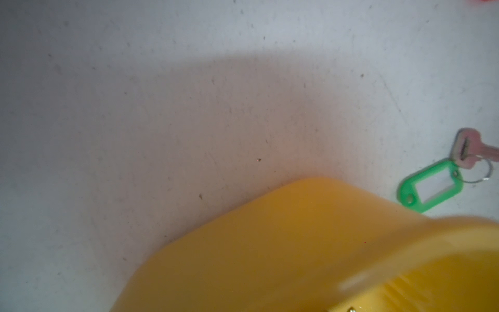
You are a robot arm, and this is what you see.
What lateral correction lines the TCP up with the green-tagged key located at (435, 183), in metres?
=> 0.126 metres right or so.
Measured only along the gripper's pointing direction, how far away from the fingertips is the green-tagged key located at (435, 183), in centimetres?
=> Approximately 3.4 centimetres.
